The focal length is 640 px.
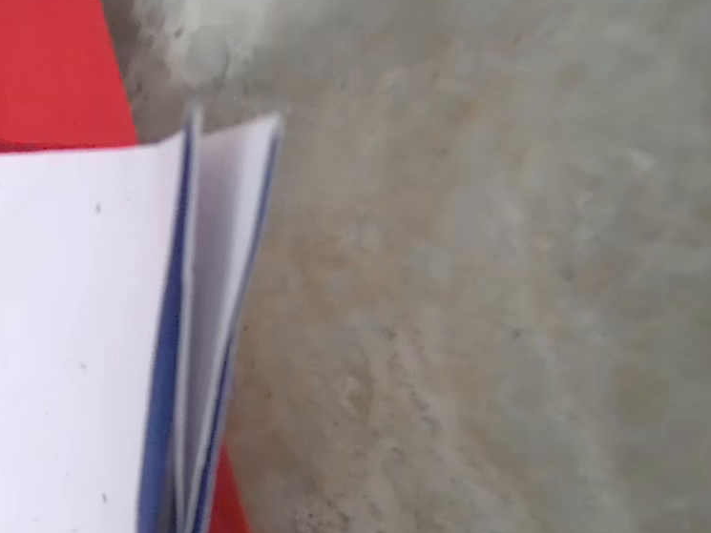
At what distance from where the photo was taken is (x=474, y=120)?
9.8 cm

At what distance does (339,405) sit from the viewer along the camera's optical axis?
98 millimetres

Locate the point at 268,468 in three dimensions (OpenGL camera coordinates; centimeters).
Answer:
(-1.3, -2.9, -9.8)

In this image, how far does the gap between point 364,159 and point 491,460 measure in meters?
0.042

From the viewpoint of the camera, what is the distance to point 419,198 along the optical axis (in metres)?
0.098

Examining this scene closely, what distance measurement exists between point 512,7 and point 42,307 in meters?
0.073

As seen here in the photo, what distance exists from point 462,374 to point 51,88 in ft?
0.236

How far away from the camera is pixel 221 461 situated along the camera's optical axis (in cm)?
9.7

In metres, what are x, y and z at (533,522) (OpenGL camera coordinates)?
(0.023, -0.033, -0.097)

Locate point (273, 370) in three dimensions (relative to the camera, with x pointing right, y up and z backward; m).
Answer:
(-0.012, -0.015, -0.099)

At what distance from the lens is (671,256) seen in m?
0.097

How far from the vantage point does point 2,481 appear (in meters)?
0.095

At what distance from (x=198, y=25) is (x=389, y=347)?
0.052m

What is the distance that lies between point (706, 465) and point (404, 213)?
4.6cm

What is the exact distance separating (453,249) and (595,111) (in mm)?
20

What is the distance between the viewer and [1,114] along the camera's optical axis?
0.096 metres

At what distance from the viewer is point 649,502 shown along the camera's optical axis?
9.6 centimetres

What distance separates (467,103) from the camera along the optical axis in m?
0.098
